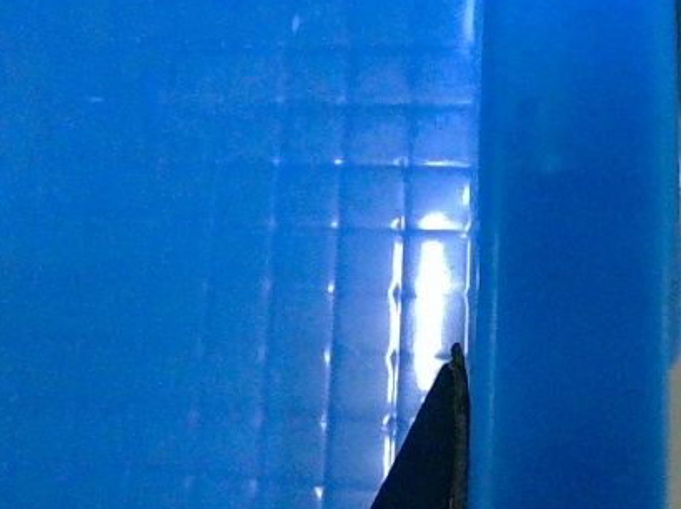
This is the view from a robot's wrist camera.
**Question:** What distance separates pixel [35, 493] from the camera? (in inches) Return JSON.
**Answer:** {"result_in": 9.0}

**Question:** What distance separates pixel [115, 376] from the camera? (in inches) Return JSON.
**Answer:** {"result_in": 8.9}

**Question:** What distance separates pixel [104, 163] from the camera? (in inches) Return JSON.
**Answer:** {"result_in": 9.4}

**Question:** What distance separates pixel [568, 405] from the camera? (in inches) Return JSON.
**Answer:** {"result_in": 2.3}

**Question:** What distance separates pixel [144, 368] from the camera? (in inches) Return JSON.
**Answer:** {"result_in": 8.8}

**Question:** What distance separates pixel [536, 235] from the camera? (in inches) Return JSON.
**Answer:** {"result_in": 2.4}

